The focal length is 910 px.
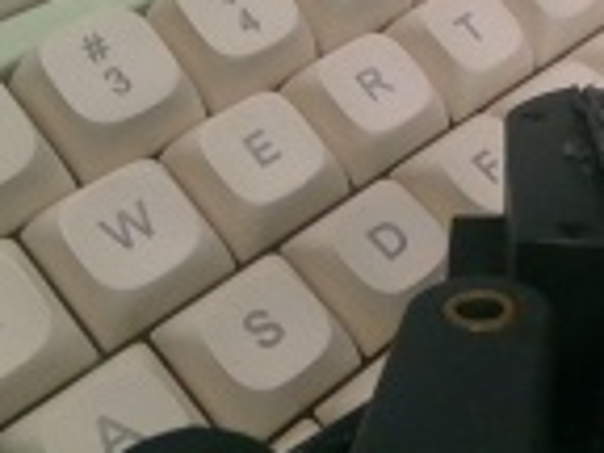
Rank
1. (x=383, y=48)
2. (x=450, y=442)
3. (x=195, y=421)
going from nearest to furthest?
(x=450, y=442) < (x=195, y=421) < (x=383, y=48)

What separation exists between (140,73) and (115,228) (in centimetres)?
2.0

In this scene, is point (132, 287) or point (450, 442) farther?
point (132, 287)

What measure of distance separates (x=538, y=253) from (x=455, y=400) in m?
0.02

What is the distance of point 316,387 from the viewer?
10.8cm

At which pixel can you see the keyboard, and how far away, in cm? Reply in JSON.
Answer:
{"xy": [228, 31], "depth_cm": 12.2}

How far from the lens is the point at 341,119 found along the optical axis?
12.1 centimetres

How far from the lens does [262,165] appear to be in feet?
0.38

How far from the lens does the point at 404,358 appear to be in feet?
0.23

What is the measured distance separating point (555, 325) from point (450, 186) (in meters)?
0.04

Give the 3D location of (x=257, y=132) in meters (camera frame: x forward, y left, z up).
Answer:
(0.119, 0.005, 0.012)

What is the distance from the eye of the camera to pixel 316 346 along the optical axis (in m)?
0.11

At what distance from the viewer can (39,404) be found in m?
0.11

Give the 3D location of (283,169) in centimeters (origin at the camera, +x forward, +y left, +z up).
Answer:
(11.7, 0.2, 0.7)

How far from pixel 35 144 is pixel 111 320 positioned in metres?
0.02

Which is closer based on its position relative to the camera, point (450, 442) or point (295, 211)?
point (450, 442)

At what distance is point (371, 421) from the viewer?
0.06 m

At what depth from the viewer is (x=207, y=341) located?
0.11 metres
